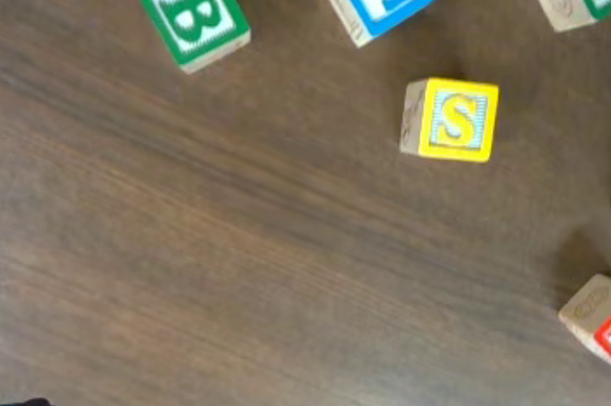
1. Would the cube at (452, 106) go between two walls 2 cm apart?
[A] Yes
[B] No
B
2. Where along the depth axis is the cube at (452, 106), counting from the camera?
[A] 71.3 cm
[B] 48.4 cm
[C] 32.9 cm
[D] 22.3 cm
D
